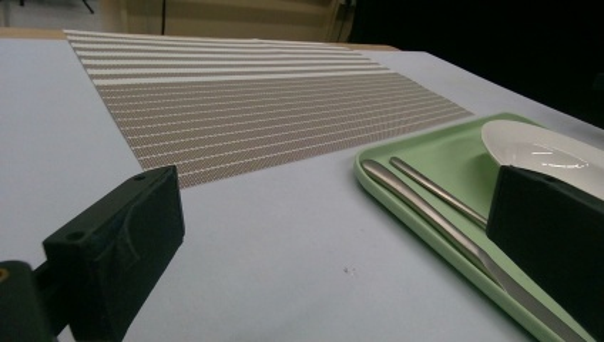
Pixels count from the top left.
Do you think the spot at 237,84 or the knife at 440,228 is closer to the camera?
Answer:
The knife at 440,228.
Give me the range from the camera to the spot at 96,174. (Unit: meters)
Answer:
0.186 m.
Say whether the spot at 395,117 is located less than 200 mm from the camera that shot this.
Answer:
Nope.
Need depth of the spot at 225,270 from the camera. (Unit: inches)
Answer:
6.1 in.
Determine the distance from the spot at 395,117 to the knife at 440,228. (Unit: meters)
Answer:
0.194 m.
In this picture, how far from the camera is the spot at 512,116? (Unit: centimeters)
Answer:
45.5 cm.
